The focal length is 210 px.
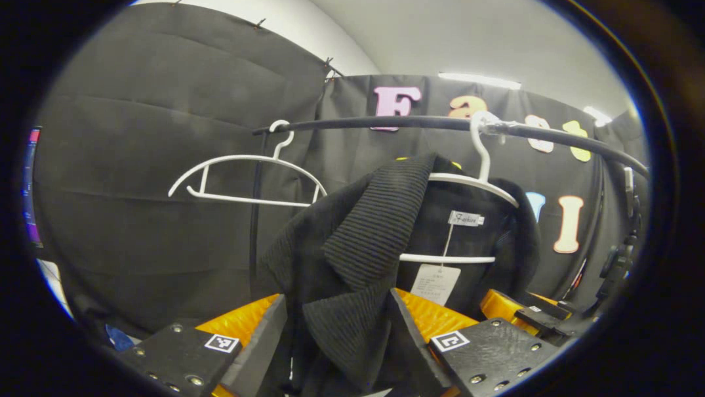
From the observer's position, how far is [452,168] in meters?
0.207

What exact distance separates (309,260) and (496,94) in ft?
4.208

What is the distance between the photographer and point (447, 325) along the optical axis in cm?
8.6

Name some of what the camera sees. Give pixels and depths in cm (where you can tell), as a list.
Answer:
- black rail [375,123]: 28.8 cm
- empty hanger [243,176]
- black cardigan [368,247]: 13.3 cm

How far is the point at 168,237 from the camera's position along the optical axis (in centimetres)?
60.5

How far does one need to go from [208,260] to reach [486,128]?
1102 mm

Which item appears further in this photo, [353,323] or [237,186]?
[237,186]

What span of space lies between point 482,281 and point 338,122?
0.345 metres

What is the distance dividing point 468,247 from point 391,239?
0.146 metres

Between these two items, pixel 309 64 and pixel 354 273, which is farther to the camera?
pixel 309 64

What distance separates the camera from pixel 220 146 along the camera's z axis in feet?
2.476

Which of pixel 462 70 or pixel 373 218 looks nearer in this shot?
pixel 373 218

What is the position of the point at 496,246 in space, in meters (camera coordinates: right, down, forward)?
(0.193, 0.074, 0.224)

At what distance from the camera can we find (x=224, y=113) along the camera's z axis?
2.428ft

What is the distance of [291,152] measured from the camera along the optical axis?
110.5 cm

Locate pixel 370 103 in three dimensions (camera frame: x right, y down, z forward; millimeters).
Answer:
(116, -639, 1130)

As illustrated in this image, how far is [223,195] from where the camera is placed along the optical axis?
808 mm

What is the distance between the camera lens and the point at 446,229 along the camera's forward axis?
21.4cm
